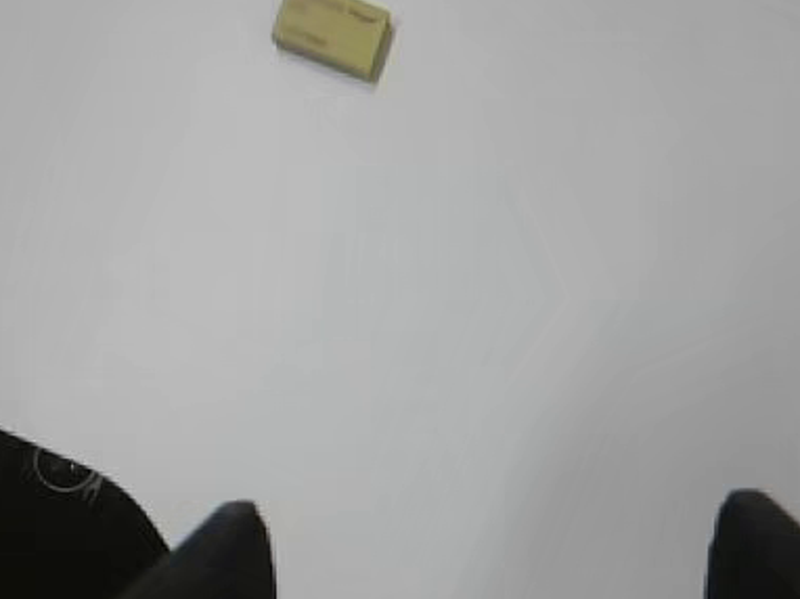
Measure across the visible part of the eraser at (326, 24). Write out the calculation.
Physical span ~ 3.4 cm
Endpoints: (281, 7), (386, 48)
Span in pixels = sqrt((386 - 281)**2 + (48 - 7)**2) = 113 px
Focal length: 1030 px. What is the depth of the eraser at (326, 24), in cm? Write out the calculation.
Distance from the camera = focal length * physical span / span in pixels = 1030 * 3.4 / 113 = 31.0 cm
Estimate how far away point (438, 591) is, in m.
0.330
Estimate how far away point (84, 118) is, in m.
0.318
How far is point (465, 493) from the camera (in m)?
0.331
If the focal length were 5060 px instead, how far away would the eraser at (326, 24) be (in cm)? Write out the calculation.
Distance from the camera = focal length * physical span / span in pixels = 5060 * 3.4 / 113 = 152.2 cm
